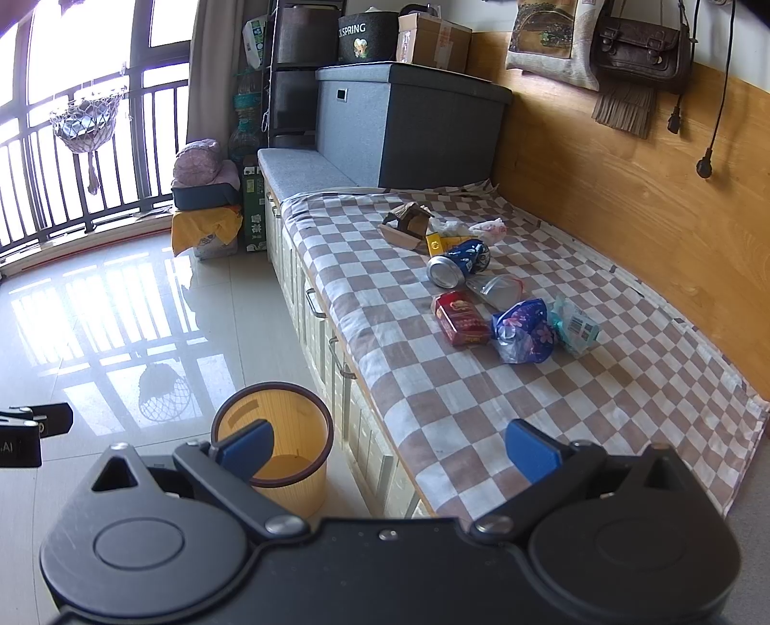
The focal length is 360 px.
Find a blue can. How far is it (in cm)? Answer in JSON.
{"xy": [471, 256], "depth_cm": 53.0}
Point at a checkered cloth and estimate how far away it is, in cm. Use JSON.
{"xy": [653, 381], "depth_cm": 44.6}
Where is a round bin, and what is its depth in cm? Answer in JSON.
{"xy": [292, 478], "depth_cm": 57.5}
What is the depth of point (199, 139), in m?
1.51
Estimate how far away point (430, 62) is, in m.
0.86
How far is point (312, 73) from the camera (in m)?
1.14
